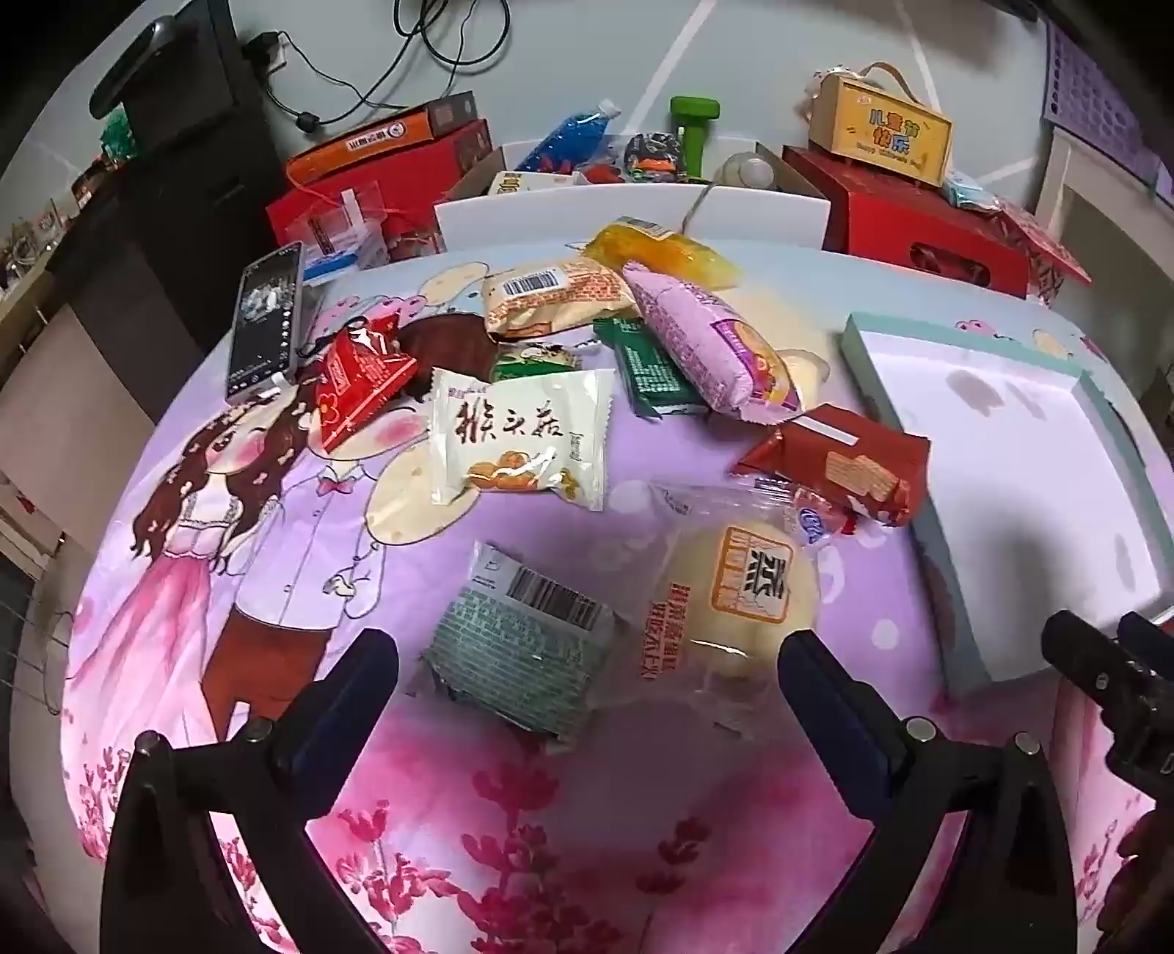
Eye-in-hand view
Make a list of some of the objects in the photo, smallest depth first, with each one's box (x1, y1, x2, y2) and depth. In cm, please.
clear packaged bread bun: [591, 488, 820, 735]; 13.6 cm
green snack packet: [422, 545, 615, 741]; 14.6 cm
red snack packet: [734, 404, 930, 526]; 15.1 cm
pink snack packet: [623, 262, 804, 425]; 16.4 cm
white cookie packet: [429, 368, 615, 511]; 19.8 cm
green snack packet: [594, 317, 709, 419]; 20.9 cm
red snack packet: [316, 315, 418, 452]; 22.2 cm
green snack packet: [493, 342, 580, 382]; 23.9 cm
brown biscuit packet: [398, 313, 497, 401]; 28.2 cm
black smartphone: [226, 241, 305, 404]; 29.2 cm
blue plastic bottle: [517, 99, 620, 173]; 48.3 cm

